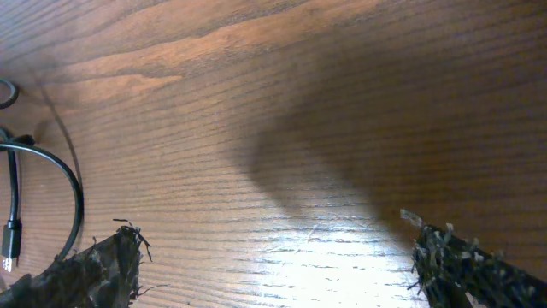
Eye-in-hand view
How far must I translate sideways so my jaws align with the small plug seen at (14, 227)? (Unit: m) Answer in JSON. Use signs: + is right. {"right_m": -0.223}
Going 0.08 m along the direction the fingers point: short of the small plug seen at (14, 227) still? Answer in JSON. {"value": true}
